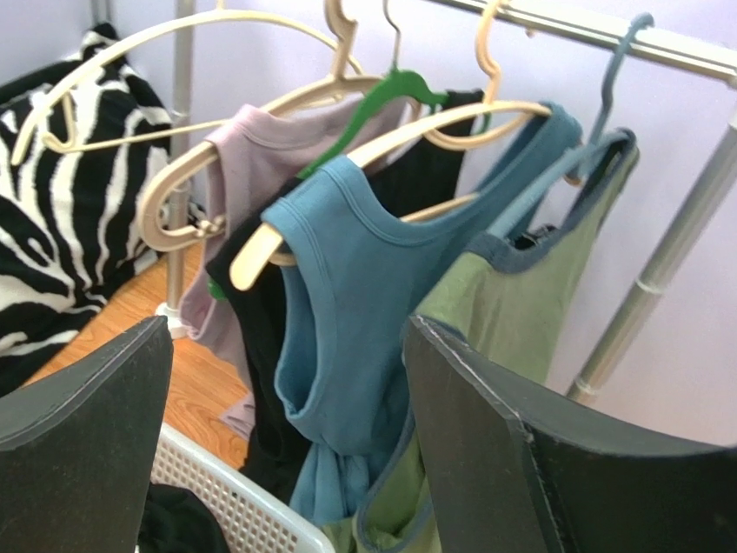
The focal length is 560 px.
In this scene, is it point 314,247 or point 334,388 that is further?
point 334,388

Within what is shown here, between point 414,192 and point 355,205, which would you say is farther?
point 414,192

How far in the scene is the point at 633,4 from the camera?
0.596 meters

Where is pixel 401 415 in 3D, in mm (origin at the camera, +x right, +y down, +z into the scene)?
(30, 133, 551)

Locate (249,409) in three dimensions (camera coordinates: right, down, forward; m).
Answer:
(-0.154, 0.172, 0.711)

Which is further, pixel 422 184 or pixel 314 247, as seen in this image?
pixel 422 184

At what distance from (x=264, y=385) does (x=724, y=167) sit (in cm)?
39.2

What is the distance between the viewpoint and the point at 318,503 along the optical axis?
0.603 meters

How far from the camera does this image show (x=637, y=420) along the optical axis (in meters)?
0.823

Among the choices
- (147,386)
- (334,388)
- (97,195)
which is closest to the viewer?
(147,386)

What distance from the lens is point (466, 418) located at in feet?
0.328

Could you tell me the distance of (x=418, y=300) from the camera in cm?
51.7

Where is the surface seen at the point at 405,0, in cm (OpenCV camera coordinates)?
(4.3, -33.4, 68.0)

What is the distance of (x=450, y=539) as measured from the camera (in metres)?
0.112

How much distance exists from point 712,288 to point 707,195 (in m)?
0.330

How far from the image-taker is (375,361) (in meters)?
0.505

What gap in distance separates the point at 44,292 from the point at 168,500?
0.350 metres

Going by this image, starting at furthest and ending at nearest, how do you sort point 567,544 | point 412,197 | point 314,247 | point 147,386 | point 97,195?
1. point 97,195
2. point 412,197
3. point 314,247
4. point 147,386
5. point 567,544

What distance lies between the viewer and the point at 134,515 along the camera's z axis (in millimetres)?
109

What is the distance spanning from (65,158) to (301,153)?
0.484m

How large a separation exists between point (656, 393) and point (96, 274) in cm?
80.1

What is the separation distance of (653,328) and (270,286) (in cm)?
52.3

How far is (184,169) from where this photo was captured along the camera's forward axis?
0.381m
